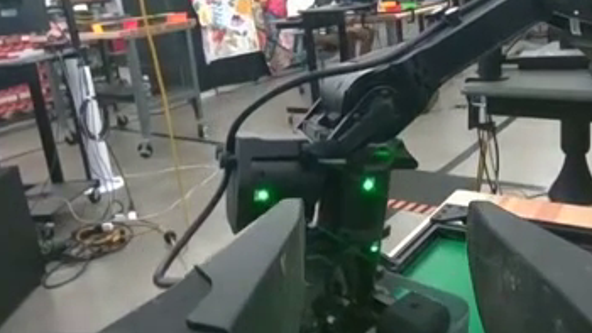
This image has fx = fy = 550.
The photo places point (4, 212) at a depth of 2.5m.
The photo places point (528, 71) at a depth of 1.1m.
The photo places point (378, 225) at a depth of 0.4m.
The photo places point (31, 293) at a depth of 2.6m.
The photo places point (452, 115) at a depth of 4.3m.
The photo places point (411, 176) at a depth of 3.3m.
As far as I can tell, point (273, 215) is 0.1m from the camera.
